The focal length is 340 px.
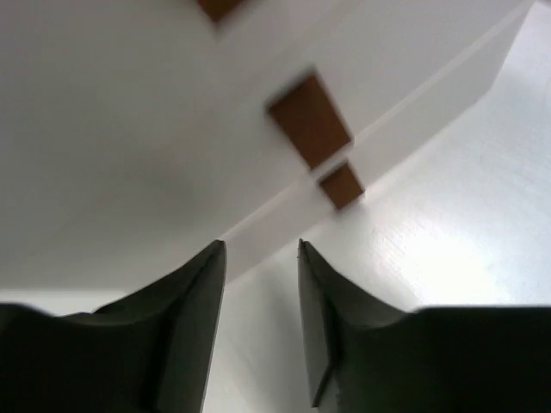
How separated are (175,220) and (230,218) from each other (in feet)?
0.100

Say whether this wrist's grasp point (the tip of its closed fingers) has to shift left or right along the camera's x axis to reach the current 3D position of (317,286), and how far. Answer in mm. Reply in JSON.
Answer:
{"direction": "right", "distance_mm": 18}

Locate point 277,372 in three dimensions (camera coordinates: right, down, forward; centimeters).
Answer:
(0.1, 10.7, 22.3)

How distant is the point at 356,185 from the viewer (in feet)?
0.673

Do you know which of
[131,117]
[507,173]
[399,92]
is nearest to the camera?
[131,117]

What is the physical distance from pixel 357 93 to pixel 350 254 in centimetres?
12.3

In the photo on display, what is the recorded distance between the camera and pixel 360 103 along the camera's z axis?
0.447ft

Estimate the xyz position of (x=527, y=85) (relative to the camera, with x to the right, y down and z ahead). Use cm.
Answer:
(16.2, -8.1, 21.4)

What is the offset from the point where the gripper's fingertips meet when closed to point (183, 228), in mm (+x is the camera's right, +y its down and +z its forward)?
(-33, -9, -5)

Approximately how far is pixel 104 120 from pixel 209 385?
0.070m

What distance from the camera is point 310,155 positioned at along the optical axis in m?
0.143

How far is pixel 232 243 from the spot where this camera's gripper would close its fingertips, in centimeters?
3.8

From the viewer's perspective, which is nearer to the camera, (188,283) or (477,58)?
(188,283)

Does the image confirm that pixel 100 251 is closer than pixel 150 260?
Yes

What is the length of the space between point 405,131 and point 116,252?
0.159 meters

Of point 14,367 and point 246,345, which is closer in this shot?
point 14,367

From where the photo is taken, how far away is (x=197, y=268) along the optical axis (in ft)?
0.347

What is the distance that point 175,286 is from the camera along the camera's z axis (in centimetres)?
9.4

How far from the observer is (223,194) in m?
0.139

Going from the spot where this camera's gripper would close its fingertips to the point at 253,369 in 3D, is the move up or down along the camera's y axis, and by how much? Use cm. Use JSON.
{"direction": "down", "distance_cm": 9.1}

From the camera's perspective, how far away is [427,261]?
20.9 cm

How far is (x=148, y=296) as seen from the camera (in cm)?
8.4

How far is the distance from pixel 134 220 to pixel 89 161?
3.7cm

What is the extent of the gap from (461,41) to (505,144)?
99 mm

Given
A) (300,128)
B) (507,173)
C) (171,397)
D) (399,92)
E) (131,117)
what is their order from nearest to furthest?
(171,397) < (131,117) < (300,128) < (399,92) < (507,173)

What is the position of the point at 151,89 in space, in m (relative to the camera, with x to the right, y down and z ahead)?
(-0.031, -0.031, 0.084)

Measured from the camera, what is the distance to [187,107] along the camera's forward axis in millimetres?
94
